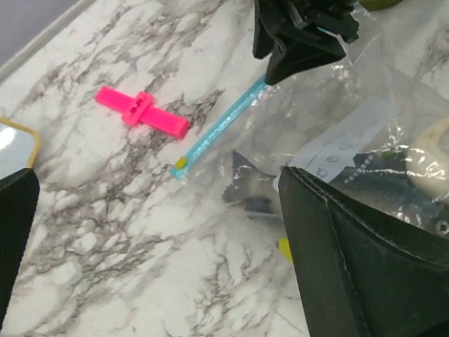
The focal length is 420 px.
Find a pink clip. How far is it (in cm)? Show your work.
Pixel: (137, 109)
Opposite edges: (136, 124), (150, 95)
Size in the image = √((150 − 136)² + (124 − 95)²) = 32 px
True size ≈ 4.4 cm
Depth = focal length × true size ÷ size in the image = 420 × 4.4 ÷ 32 = 57.8 cm
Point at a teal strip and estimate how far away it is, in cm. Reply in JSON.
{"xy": [244, 102], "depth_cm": 44.9}
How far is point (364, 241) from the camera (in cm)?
8.6
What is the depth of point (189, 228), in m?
0.46
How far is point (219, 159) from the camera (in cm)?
49.6
